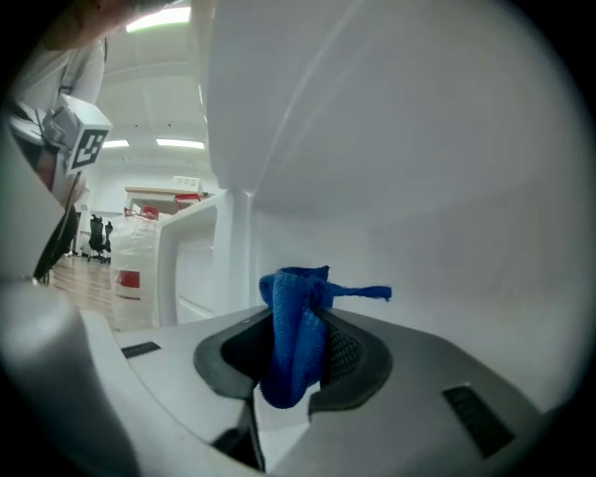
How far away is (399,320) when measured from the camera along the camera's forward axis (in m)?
0.137

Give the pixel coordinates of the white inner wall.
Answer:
(420, 185)

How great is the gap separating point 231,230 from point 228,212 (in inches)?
0.93

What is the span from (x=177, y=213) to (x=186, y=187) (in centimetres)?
116.8

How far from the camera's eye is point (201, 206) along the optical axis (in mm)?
183

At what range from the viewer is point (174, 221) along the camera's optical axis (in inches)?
8.76

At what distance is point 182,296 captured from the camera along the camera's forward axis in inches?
9.06

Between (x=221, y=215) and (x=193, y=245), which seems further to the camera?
(x=193, y=245)

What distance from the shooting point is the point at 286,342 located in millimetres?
79

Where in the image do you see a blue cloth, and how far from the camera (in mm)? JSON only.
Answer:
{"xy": [296, 334], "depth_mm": 81}

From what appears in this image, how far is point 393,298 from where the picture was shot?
5.84 inches

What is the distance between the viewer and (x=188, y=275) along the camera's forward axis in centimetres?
22.5

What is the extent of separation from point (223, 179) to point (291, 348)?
0.176m

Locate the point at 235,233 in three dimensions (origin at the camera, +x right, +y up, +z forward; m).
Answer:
(-0.070, 0.002, 0.145)

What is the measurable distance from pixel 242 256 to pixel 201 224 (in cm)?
12.4

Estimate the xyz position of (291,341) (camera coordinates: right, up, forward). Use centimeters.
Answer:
(-0.6, -7.0, 7.9)

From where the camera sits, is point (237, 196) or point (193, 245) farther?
point (193, 245)

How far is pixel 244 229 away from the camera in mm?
148
